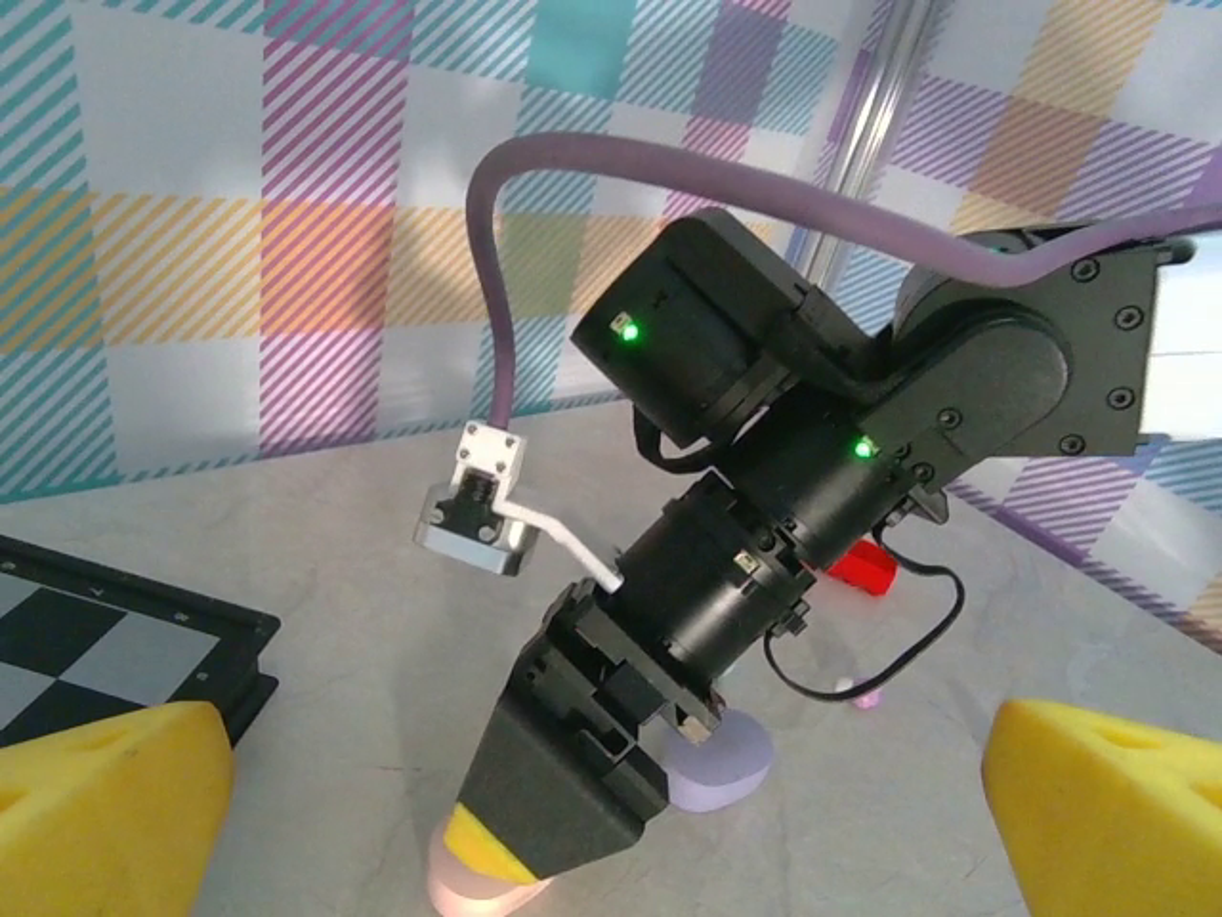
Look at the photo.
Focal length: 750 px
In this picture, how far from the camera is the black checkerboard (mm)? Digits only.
301
